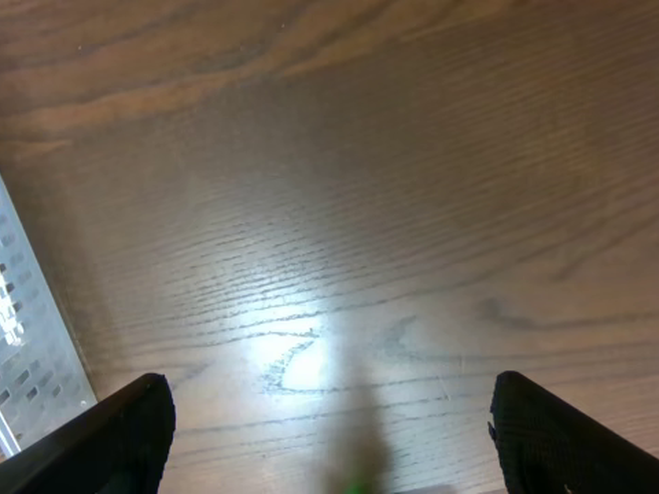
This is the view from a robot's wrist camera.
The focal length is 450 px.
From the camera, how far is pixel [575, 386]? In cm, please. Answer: Estimated at 33.9 cm.
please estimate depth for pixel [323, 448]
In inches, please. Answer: Around 14.3 in.
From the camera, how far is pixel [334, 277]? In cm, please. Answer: It's roughly 31.2 cm from the lens.
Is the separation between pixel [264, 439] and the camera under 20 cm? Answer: no
